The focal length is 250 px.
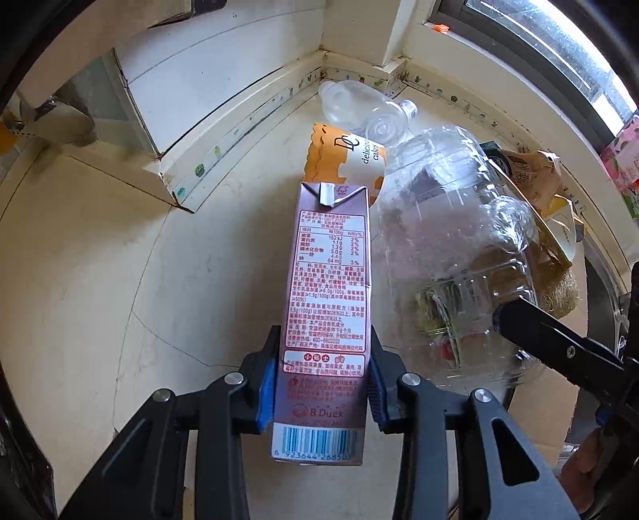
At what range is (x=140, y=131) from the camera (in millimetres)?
113

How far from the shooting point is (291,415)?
0.270 ft

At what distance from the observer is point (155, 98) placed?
4.10 inches

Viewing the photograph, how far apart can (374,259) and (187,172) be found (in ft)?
0.512

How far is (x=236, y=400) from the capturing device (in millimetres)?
70

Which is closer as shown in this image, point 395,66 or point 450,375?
point 450,375

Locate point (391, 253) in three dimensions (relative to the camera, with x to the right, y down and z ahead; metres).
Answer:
(0.051, -0.012, 0.166)

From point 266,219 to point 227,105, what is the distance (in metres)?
0.111

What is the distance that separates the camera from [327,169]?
13.5 centimetres

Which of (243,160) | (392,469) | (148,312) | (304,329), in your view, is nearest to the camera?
(304,329)

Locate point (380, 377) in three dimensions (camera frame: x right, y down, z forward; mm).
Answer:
(23, 39, 83)

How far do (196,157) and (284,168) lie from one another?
0.242ft

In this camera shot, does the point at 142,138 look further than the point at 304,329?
Yes

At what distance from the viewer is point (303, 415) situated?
82 mm

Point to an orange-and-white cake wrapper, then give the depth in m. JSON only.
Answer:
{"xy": [348, 160], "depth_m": 0.133}

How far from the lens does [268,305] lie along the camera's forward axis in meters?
0.150

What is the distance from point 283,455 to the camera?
0.247 feet

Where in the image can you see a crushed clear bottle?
(360, 106)

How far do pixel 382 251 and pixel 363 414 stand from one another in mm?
115
